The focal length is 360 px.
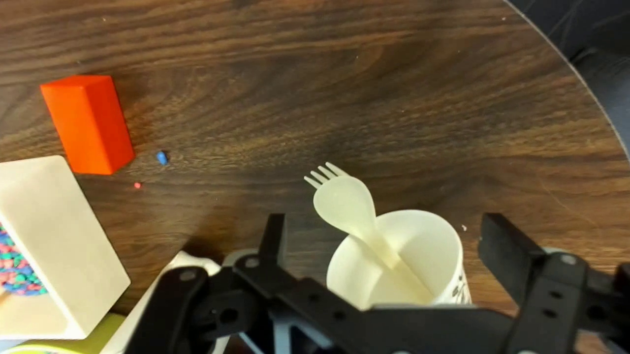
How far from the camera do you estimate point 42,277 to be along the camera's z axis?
0.836 feet

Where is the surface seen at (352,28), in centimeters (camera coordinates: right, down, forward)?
(2.1, -9.1, 21.6)

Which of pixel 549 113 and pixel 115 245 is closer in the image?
pixel 549 113

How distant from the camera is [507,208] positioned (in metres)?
0.26

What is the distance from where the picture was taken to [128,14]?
22.1cm

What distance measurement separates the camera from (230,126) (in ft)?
0.82

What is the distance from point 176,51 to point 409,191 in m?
0.18

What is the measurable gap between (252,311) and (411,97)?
0.560 ft

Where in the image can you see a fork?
[328,173]

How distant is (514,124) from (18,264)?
0.42 m

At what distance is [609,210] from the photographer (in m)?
0.25

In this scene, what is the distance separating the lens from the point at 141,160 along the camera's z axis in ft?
0.90

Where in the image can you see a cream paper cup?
(437, 245)

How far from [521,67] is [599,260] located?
0.544ft

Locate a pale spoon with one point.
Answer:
(345, 204)

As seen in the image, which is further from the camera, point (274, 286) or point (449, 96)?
point (449, 96)

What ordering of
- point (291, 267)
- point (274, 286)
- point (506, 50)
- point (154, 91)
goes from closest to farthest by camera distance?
point (274, 286) → point (506, 50) → point (154, 91) → point (291, 267)

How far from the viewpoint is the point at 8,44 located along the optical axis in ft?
0.79

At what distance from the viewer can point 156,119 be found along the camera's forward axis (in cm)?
25.5

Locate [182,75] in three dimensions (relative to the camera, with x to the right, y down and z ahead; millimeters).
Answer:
(-88, -68, 237)
